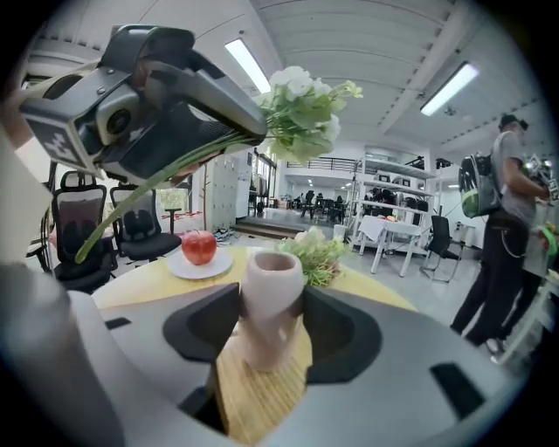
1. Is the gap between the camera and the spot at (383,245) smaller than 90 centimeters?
no
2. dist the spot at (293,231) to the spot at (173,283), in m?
approx. 2.818 meters
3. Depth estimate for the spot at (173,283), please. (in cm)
approx. 20.9 centimeters
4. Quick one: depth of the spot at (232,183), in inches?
approx. 120.3 inches
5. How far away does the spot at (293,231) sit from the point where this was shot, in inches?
approx. 115.9 inches
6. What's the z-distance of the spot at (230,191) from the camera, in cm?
approx. 302.0 centimeters
